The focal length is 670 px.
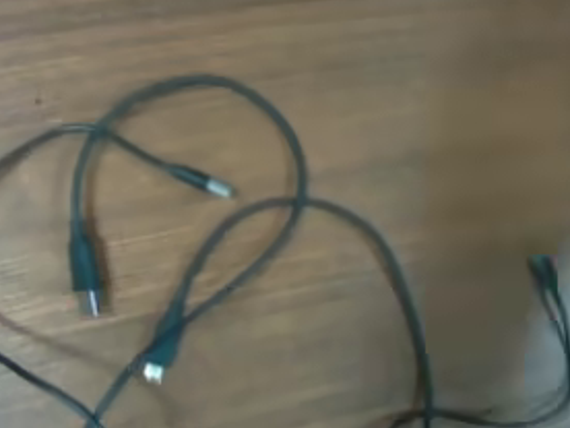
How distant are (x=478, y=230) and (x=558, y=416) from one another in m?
0.125

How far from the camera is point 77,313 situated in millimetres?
343

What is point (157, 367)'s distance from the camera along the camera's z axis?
13.59 inches

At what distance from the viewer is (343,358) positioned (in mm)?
372

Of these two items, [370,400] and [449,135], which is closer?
[370,400]

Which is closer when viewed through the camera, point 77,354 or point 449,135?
point 77,354

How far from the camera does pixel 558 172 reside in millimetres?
417

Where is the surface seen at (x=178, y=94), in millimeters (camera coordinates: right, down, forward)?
(-57, -64, 369)

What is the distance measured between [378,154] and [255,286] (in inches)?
4.15

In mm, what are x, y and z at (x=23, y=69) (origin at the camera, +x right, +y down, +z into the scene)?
(-134, -74, 352)

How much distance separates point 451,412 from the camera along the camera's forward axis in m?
0.383

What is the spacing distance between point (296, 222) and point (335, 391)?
97 millimetres

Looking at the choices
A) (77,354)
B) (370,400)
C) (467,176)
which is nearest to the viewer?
(77,354)

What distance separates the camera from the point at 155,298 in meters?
0.353

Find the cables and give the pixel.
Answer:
(412,335)

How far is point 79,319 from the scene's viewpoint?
343 millimetres

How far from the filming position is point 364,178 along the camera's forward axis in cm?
38.7

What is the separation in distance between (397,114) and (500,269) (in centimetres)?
11.2
